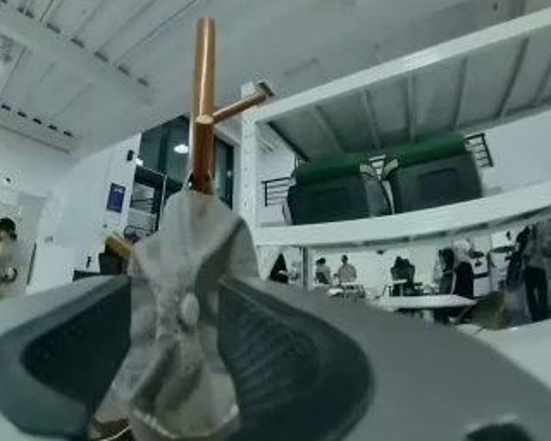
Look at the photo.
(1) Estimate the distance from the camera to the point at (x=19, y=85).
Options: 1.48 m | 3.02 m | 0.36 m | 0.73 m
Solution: 1.48 m
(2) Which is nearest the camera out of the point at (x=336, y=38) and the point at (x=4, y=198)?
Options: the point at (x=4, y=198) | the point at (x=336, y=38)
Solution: the point at (x=336, y=38)
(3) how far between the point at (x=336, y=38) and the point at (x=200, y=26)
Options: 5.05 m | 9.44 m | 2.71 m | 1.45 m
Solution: 1.45 m
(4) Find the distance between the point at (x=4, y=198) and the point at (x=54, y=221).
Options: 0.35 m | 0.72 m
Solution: 0.72 m
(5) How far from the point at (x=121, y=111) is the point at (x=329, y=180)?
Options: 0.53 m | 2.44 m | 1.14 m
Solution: 2.44 m
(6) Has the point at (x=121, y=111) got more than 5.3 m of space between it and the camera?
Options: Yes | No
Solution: No
